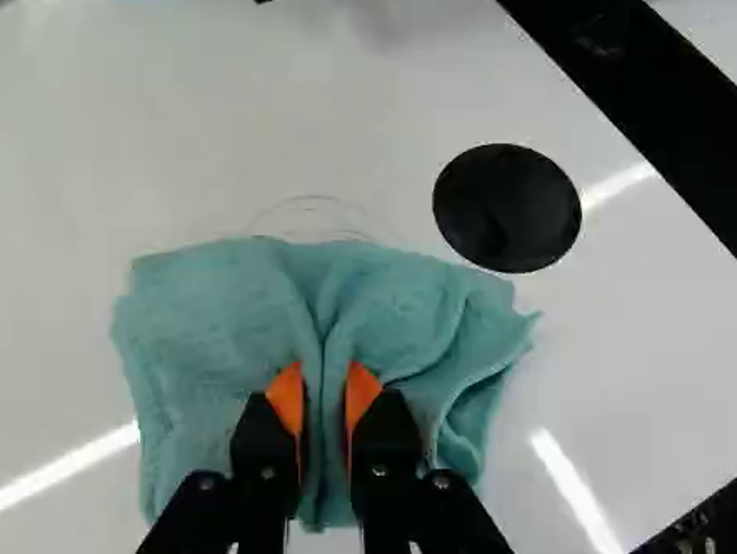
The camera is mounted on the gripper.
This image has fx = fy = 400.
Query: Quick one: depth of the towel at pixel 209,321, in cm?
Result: 20 cm
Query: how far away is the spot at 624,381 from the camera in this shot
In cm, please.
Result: 22 cm
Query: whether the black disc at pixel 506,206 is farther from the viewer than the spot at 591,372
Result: Yes
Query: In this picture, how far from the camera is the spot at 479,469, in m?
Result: 0.18 m
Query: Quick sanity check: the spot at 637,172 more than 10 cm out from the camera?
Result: Yes
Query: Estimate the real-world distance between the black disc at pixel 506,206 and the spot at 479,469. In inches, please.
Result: 6 in
